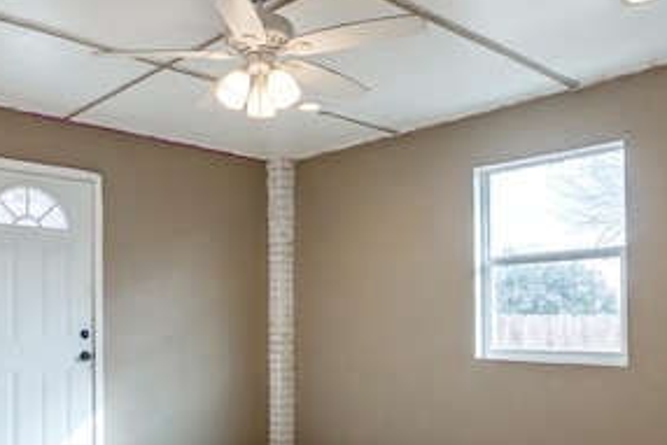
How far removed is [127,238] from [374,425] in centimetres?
233

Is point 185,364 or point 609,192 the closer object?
point 609,192

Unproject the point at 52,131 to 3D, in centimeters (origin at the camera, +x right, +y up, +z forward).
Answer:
(-194, 62, 482)

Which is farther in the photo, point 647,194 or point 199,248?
point 199,248

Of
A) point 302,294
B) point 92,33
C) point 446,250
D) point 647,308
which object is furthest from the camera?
point 302,294

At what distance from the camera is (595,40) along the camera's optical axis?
385 cm

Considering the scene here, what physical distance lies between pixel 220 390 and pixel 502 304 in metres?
2.33

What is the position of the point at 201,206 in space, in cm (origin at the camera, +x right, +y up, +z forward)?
(-107, 12, 570)

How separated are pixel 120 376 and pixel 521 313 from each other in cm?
281

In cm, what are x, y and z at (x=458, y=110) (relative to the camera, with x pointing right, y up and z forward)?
(79, 71, 495)

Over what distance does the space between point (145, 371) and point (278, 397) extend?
1285 millimetres

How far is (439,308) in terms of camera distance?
5.05 meters

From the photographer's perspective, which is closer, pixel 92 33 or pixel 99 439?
pixel 92 33

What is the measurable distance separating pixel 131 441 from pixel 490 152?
3.23 m

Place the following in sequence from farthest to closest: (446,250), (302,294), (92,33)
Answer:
(302,294) > (446,250) > (92,33)

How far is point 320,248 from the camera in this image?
19.4 ft

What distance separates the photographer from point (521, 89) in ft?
15.0

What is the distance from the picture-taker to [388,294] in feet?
17.6

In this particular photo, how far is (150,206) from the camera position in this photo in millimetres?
5352

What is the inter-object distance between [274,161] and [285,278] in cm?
100

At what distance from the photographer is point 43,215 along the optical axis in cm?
471

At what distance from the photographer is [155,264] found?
5335 mm

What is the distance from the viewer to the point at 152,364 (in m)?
5.21
